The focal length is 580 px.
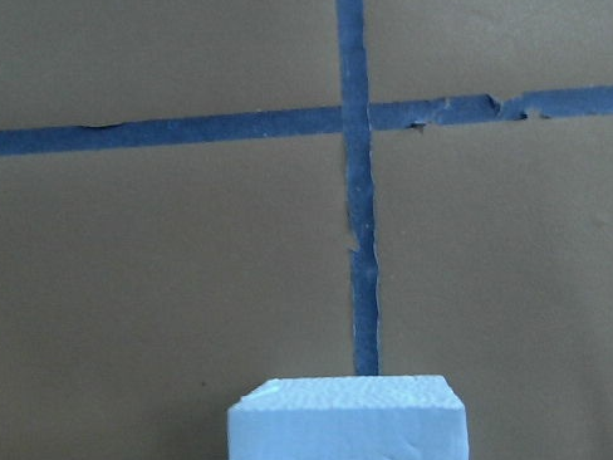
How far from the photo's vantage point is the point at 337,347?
0.20 metres

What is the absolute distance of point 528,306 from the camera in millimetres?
197

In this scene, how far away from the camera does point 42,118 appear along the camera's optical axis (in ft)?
0.73

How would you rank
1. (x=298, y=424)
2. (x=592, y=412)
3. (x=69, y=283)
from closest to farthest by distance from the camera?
(x=298, y=424) → (x=592, y=412) → (x=69, y=283)

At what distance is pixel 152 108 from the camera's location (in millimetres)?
218

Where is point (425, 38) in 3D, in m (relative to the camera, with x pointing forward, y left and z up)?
(0.209, -0.043, 0.069)

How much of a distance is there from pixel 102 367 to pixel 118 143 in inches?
3.26

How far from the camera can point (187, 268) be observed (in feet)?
0.69

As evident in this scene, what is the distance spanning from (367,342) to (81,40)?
15.7cm

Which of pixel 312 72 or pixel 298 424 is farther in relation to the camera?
pixel 312 72

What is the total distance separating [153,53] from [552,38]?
0.14 meters

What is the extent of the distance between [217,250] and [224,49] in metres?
0.07

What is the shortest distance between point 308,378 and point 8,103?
0.15 m

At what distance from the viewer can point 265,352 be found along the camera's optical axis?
0.20 m

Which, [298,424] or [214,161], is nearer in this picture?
[298,424]

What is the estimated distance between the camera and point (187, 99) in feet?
0.71

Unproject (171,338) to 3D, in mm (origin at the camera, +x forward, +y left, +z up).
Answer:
(209, 49, -39)

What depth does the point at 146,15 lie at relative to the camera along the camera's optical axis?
0.22 metres

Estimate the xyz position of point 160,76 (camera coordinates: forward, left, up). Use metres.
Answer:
(0.219, 0.055, 0.058)

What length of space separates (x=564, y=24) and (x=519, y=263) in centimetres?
8.6

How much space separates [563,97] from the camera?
202mm

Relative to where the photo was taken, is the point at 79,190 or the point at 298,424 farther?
the point at 79,190

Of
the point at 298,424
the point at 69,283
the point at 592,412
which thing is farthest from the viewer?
the point at 69,283
